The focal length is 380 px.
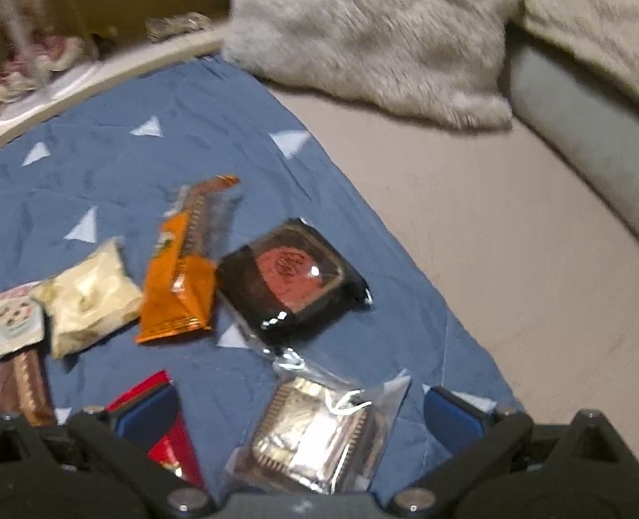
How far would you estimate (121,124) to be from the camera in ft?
1.16

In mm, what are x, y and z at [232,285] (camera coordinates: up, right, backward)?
(-15, -52, -223)

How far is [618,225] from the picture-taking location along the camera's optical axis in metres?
0.32

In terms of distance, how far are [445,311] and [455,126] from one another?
9.17 inches

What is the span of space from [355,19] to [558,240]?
27.6 cm

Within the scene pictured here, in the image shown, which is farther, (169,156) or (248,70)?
(248,70)

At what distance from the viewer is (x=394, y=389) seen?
0.641 ft

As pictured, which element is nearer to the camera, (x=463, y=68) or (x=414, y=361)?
(x=414, y=361)

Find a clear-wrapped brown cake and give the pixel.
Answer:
(313,440)

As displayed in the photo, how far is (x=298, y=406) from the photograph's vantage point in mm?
173

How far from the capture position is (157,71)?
41.8cm

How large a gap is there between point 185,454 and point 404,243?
208mm

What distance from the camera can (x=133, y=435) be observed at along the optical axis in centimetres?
9.0

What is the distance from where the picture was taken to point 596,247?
29.5 cm

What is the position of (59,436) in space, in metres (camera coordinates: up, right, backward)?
(-0.041, -0.063, -0.069)

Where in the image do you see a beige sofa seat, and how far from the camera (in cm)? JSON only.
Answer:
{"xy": [535, 286], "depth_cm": 26.6}

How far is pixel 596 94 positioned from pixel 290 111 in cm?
32.2

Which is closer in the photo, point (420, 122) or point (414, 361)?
point (414, 361)

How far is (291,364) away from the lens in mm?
210
